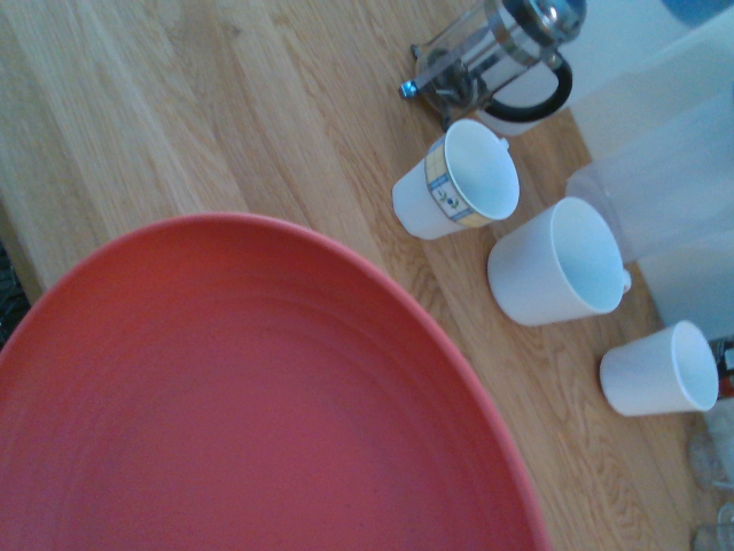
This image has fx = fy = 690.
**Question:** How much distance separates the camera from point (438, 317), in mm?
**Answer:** Roughly 564 millimeters from the viewpoint.

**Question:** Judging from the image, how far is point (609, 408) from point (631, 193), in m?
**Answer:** approx 0.221 meters

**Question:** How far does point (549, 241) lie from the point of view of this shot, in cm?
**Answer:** Looks like 54.4 centimeters.

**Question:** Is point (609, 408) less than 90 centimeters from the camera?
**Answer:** yes

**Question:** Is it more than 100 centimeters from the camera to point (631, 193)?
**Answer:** no

